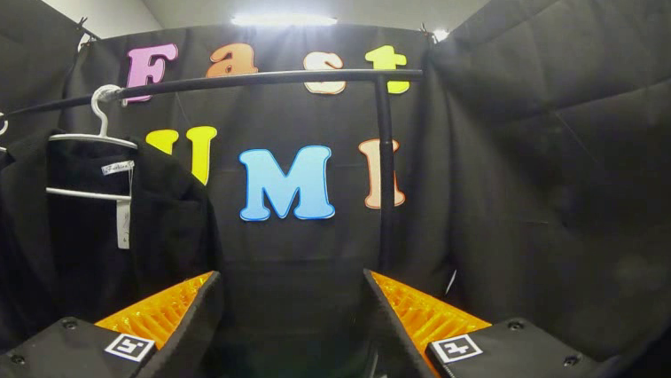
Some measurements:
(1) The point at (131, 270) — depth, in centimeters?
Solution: 32.6 cm
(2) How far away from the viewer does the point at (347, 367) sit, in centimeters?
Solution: 90.1 cm
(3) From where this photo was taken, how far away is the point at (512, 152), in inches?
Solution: 27.9 in
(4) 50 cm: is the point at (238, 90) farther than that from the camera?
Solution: yes
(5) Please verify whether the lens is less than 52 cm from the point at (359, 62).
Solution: no
